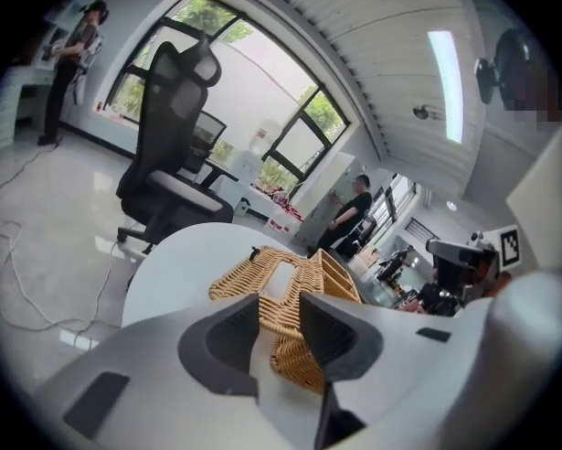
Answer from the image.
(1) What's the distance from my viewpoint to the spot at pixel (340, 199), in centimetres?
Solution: 223.8cm
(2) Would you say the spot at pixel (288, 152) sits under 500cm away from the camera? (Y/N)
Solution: Y
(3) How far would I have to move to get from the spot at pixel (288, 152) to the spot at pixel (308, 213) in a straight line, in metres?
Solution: 1.152m
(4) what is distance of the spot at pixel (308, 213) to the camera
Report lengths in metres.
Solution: 2.285m
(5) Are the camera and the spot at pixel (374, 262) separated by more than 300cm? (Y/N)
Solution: Y
